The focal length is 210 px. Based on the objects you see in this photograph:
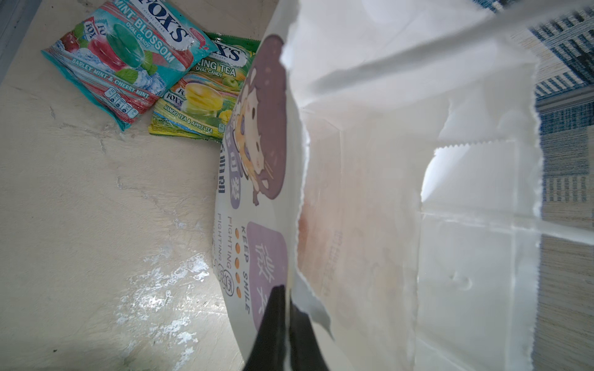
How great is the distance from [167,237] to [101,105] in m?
0.17

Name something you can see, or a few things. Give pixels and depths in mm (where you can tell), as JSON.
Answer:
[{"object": "bag", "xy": [257, 244]}, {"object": "teal packet", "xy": [118, 61], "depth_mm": 259}, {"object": "yellow-green packet", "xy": [203, 96], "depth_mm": 291}]

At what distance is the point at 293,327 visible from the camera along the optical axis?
0.07m

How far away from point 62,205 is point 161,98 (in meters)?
0.17

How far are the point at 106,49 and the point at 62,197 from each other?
0.18 meters

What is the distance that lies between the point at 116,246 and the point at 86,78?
197 mm

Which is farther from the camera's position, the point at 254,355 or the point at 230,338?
the point at 230,338

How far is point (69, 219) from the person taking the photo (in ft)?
0.82

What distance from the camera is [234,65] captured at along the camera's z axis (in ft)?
1.02

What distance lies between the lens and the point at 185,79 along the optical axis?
286 millimetres

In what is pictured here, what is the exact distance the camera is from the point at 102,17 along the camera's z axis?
25.6cm

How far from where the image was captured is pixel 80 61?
0.25 m

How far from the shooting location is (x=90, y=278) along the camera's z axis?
0.25 m

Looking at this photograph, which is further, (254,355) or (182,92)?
(182,92)

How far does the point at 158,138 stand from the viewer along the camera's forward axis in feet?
0.96

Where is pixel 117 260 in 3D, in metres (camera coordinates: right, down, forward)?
(-0.213, 0.097, 0.264)

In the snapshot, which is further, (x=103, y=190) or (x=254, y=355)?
(x=103, y=190)

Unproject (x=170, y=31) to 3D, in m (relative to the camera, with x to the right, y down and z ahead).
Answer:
(-0.147, -0.177, 0.265)
